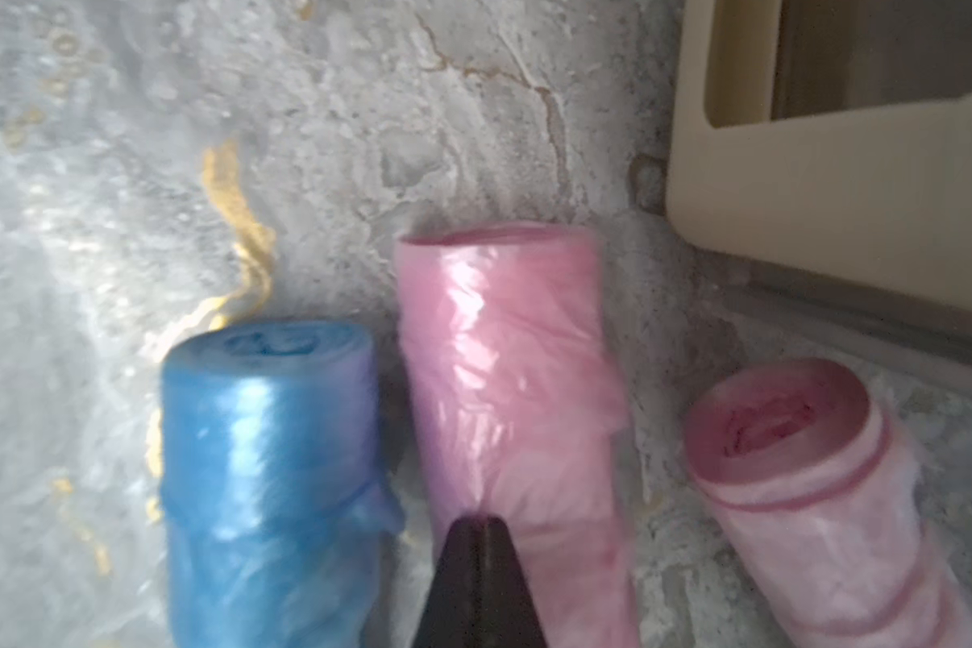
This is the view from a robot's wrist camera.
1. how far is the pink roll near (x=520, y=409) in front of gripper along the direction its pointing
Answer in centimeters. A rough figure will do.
About 1 cm.
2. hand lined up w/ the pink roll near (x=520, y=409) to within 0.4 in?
No.
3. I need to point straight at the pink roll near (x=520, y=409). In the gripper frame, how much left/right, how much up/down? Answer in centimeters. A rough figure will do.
1 cm right, 2 cm up.
